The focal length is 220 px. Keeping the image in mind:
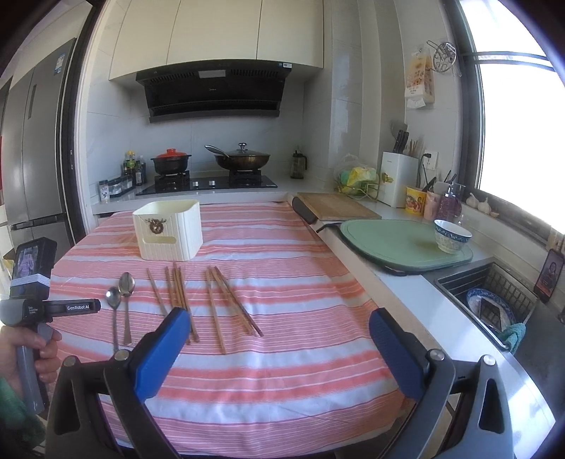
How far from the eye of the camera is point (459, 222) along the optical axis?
0.56m

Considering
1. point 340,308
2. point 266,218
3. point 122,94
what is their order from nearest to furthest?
point 340,308 → point 266,218 → point 122,94

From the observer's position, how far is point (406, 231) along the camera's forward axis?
55.0 cm

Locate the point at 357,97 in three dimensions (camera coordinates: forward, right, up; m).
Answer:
(0.930, 0.432, 0.798)

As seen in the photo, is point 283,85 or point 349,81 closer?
point 349,81

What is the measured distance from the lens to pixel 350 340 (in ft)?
0.99

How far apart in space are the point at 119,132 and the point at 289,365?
1.56 metres

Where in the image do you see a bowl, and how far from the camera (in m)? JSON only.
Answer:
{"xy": [452, 235], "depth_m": 0.396}

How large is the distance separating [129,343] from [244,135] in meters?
1.43

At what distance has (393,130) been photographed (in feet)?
2.85

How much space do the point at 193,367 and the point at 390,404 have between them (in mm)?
271

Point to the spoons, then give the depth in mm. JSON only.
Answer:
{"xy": [113, 297], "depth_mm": 328}

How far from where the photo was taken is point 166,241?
1.558ft

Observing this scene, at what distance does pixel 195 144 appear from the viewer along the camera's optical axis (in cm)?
131.8

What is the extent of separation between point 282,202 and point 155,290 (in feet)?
2.46

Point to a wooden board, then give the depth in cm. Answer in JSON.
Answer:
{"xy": [339, 207], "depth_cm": 72.3}

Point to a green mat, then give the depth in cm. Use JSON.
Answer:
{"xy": [399, 244], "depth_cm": 46.8}

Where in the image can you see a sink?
[494, 304]

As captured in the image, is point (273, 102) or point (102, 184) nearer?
point (102, 184)

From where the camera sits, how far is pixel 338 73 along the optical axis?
85.8 centimetres

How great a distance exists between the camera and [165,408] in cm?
17.9

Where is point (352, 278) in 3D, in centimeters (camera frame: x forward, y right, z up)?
(45.9, 16.4, -7.7)
